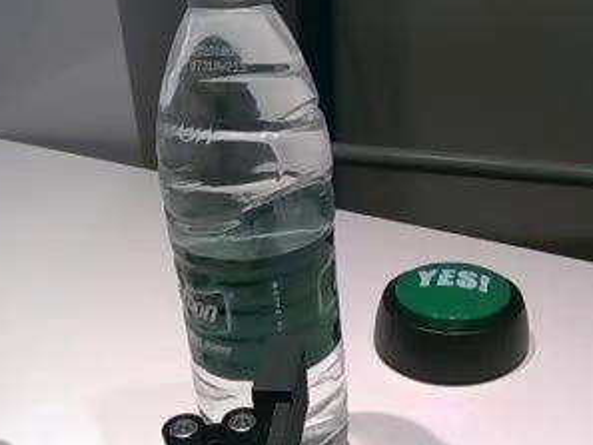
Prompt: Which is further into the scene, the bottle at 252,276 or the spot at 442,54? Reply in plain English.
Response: Comparing the spot at 442,54 and the bottle at 252,276, the more distant object is the spot at 442,54.

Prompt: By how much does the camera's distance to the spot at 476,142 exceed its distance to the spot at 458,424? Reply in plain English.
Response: The camera's distance to the spot at 476,142 is greater than its distance to the spot at 458,424 by 61.1 centimeters.

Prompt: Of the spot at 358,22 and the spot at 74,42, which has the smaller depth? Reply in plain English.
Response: The nearer to the camera, of the spot at 358,22 and the spot at 74,42, is the spot at 74,42.

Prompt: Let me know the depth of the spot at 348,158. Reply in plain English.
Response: The estimated depth of the spot at 348,158 from the camera is 88.1 centimeters.

